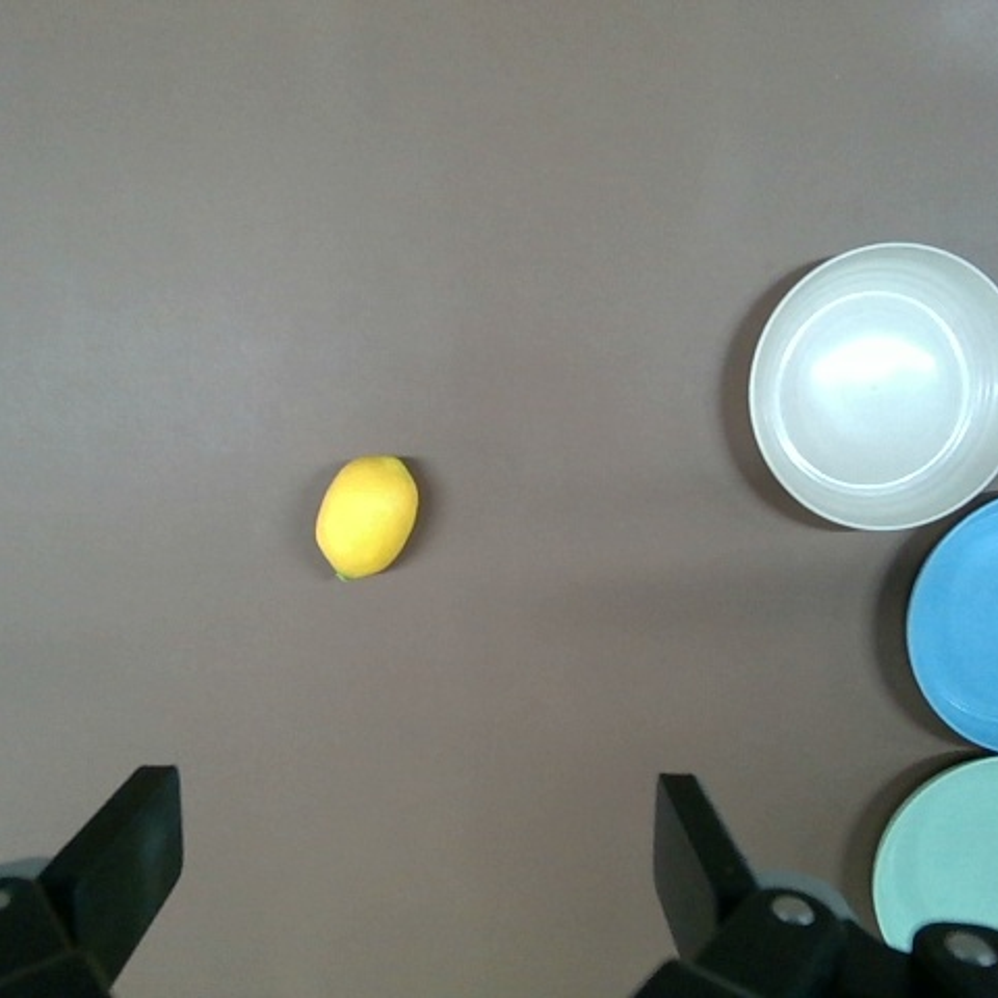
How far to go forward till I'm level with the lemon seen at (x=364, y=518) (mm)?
Around 368 mm.
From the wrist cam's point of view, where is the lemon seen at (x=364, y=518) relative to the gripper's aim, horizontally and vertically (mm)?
Left: 59 mm; up: 23 mm.
